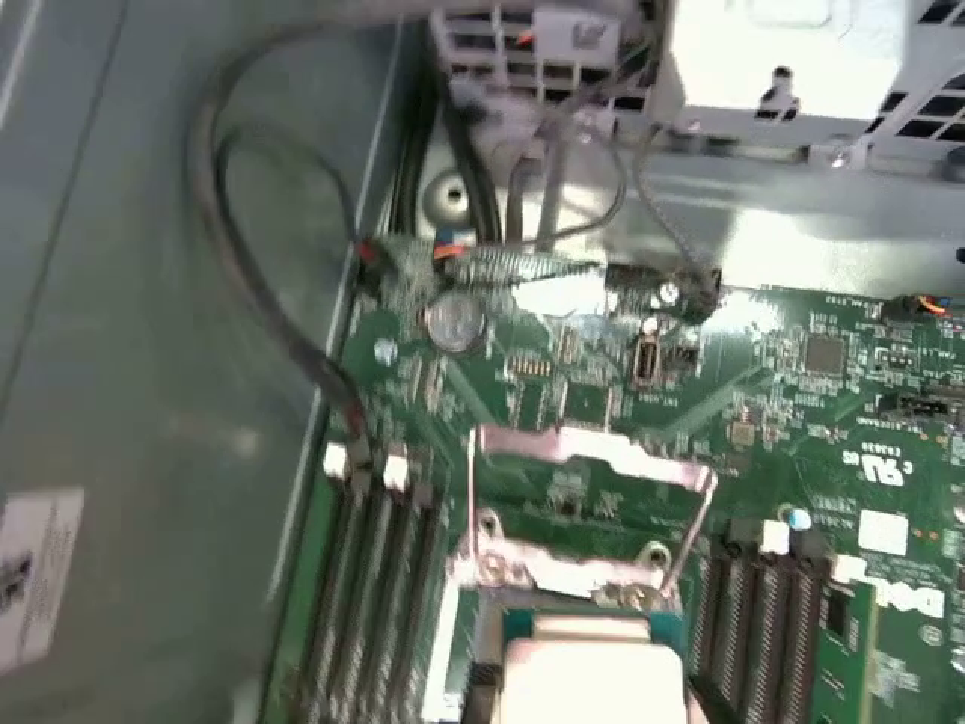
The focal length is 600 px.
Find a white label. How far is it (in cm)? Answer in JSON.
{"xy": [885, 531], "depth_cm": 18.4}
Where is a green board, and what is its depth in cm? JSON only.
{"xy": [784, 392], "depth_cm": 19.5}
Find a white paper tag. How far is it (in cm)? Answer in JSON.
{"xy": [33, 576], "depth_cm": 10.1}
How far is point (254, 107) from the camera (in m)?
0.143
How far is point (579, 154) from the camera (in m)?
0.232
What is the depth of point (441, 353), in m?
0.210
